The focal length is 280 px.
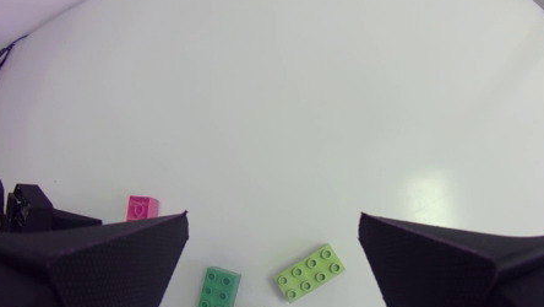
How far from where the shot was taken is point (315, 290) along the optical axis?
0.253 meters

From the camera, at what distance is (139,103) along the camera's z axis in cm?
36.4

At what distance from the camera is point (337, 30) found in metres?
0.353

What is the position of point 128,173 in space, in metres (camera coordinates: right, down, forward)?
(-0.187, 0.027, 0.329)

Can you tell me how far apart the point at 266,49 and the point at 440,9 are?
292 millimetres

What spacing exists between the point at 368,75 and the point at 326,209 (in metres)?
0.171

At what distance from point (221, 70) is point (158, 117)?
0.104 metres

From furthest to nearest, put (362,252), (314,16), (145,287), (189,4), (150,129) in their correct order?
(189,4) → (314,16) → (150,129) → (362,252) → (145,287)

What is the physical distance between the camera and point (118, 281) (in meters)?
0.062

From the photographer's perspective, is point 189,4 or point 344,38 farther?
point 189,4

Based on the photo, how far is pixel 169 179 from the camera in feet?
1.038

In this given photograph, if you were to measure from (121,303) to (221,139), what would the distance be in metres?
0.268

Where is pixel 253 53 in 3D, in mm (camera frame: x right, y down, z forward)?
(-26, -134, 359)

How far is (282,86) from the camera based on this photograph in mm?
334

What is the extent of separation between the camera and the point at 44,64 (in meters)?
0.466

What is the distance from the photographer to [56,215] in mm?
240

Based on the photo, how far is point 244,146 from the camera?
1.033 ft

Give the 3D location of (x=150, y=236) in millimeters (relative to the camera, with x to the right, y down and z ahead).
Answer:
(-39, 27, 81)

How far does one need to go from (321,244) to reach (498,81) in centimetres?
33.3

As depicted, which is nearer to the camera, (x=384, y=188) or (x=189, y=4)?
(x=384, y=188)

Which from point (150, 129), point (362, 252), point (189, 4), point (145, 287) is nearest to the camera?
point (145, 287)

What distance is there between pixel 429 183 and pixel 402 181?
3.3 cm

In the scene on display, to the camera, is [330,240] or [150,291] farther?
[330,240]
